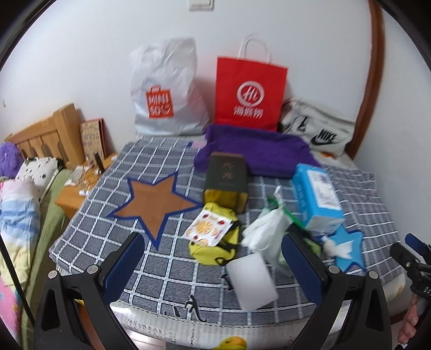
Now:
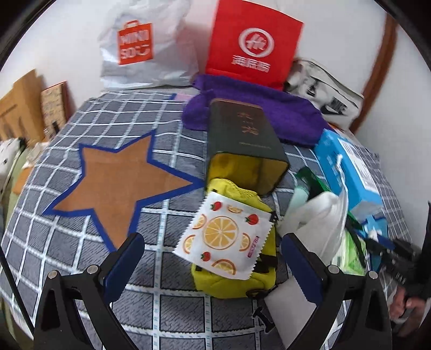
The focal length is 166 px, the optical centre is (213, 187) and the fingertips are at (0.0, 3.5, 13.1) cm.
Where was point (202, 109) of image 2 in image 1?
[205, 160]
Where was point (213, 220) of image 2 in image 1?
[202, 222]
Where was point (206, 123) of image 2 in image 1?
[209, 167]
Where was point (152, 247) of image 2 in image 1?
[171, 235]
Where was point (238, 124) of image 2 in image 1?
[221, 171]
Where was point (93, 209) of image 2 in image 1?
[139, 216]
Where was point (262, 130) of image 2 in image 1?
[236, 174]
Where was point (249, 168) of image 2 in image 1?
[228, 197]
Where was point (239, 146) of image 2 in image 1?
[219, 185]
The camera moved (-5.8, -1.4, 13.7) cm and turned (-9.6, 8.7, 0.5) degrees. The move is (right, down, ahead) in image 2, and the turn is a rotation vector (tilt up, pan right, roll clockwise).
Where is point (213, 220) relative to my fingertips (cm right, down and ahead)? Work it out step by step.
Match in image 1: (202, 222)
Lens distortion: small
Without the rotation = (202, 222) rotated by (9.6, -8.7, -0.5) degrees = (177, 194)
Shift in x = 177 - 213 = -36 px
Pixels from centre = 177 - 213 = -36 px
Depth = (focal length * move right - pixels from centre * move ahead) / shift = (166 * (-5.8) - (-36) * 13.7) / (-36) = (-962.8 - (-493.2)) / (-36) = -469.6 / (-36) = 13.0 cm
Right of the camera = (x - centre x) * depth / focal length = (213 - 213) * 13.0 / 166 = 0.0 cm
Down from the camera = (y - centre y) * depth / focal length = (220 - 187) * 13.0 / 166 = 2.6 cm
Offset = (right, down, depth) - fingertips = (0.0, 2.6, 13.0) - (0.0, 3.5, 13.1) = (0.0, -0.9, -0.1) cm
Between the fingers? yes
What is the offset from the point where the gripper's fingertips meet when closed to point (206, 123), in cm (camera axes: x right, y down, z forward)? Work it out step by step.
Match in image 1: (209, 167)
Lens distortion: small
Without the rotation = (209, 167) rotated by (9.6, -8.7, -0.5) degrees = (183, 137)
Shift in x = 183 - 206 = -23 px
Pixels from centre = 183 - 213 = -30 px
Depth = (focal length * move right - pixels from centre * move ahead) / shift = (166 * (-5.8) - (-30) * 13.7) / (-23) = (-962.8 - (-411)) / (-23) = -551.8 / (-23) = 24.0 cm
Right of the camera: about -1.0 cm
Down from the camera: about -9.7 cm
Offset = (right, down, depth) - fingertips = (-1.0, -9.7, 24.0) - (0.0, 3.5, 13.1) = (-1.0, -13.2, 10.9) cm
Between the fingers? no
